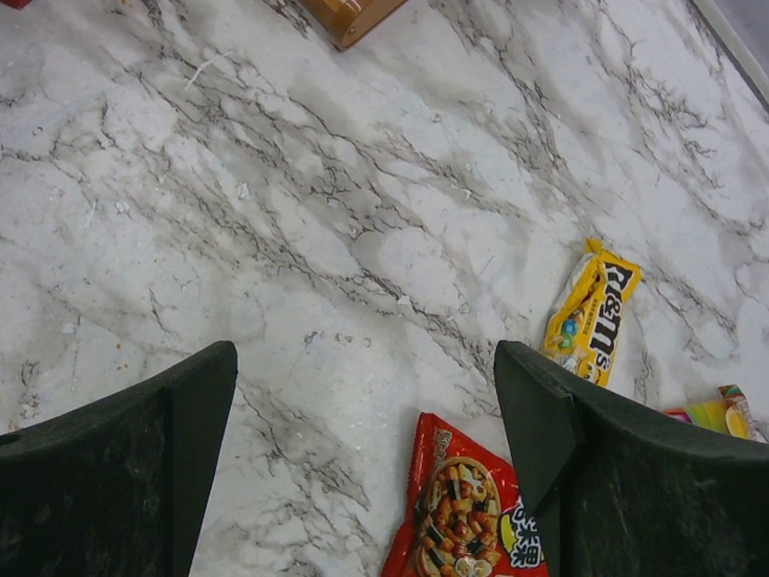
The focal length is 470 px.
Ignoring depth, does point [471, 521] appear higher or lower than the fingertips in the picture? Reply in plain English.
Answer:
In the picture, point [471, 521] appears lower than the fingertips.
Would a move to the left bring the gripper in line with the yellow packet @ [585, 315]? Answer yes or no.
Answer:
No
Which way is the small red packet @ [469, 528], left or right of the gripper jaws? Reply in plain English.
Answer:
With the gripper as reference, the small red packet @ [469, 528] sits to the right.
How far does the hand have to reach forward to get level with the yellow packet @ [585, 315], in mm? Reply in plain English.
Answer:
Looking down the gripper's axis, the fingertips are behind the yellow packet @ [585, 315] by 108 mm.
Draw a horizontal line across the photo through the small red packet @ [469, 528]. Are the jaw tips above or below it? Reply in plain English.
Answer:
The jaw tips appear above the small red packet @ [469, 528] in the photo.
